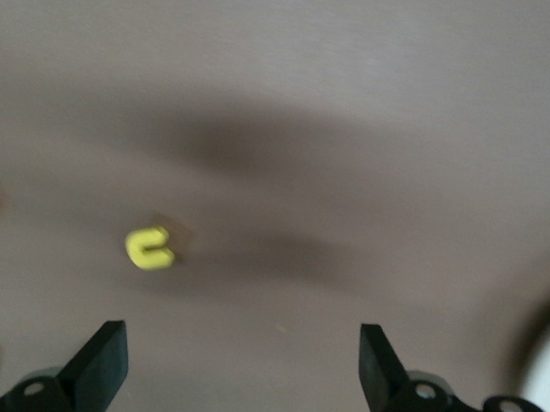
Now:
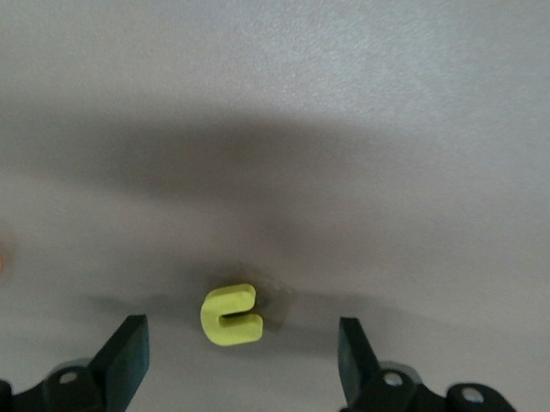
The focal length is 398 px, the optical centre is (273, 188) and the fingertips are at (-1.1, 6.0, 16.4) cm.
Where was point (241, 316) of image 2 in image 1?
[157, 249]
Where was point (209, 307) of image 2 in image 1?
[133, 241]
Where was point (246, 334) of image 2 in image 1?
[160, 262]
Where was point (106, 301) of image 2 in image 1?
[70, 234]
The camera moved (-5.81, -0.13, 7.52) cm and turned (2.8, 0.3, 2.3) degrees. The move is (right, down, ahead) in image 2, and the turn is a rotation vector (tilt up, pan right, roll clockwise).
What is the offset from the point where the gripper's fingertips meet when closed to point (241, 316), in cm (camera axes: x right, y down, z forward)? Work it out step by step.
In image 1: (157, 249)
Lens distortion: small
Corrected for the turn = (157, 249) rotated by (-2.8, -0.3, -2.3) degrees = (157, 274)
Shift in x = 157 - 241 = -84 px
Pixels from centre = 157 - 273 = -116 px
Depth = (focal length * move right - pixels from centre * move ahead) / shift = (398 * (-5.81) - (-116) * 7.52) / (-84) = (-2312.38 - (-872.32)) / (-84) = -1440.06 / (-84) = 17.1 cm
Right of the camera = (x - centre x) * depth / focal length = (241 - 273) * 17.1 / 398 = -1.4 cm
Down from the camera = (y - centre y) * depth / focal length = (316 - 188) * 17.1 / 398 = 5.5 cm
Offset = (right, down, depth) - fingertips = (-1.4, 5.5, 17.1) - (-1.1, 6.0, 16.4) = (-0.3, -0.5, 0.7) cm
Between the fingers? maybe
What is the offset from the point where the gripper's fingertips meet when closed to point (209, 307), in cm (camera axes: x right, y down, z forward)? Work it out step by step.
In image 1: (133, 241)
Lens distortion: small
Corrected for the turn = (133, 241) rotated by (-2.8, -0.3, -2.3) degrees = (132, 267)
Shift in x = 132 - 209 = -77 px
Pixels from centre = 132 - 273 = -141 px
Depth = (focal length * move right - pixels from centre * move ahead) / shift = (398 * (-5.81) - (-141) * 7.52) / (-77) = (-2312.38 - (-1060.32)) / (-77) = -1252.06 / (-77) = 16.3 cm
Right of the camera = (x - centre x) * depth / focal length = (209 - 273) * 16.3 / 398 = -2.6 cm
Down from the camera = (y - centre y) * depth / focal length = (307 - 188) * 16.3 / 398 = 4.9 cm
Offset = (right, down, depth) - fingertips = (-2.6, 4.9, 16.3) - (-1.1, 6.0, 16.4) = (-1.5, -1.1, -0.1) cm
Between the fingers? maybe
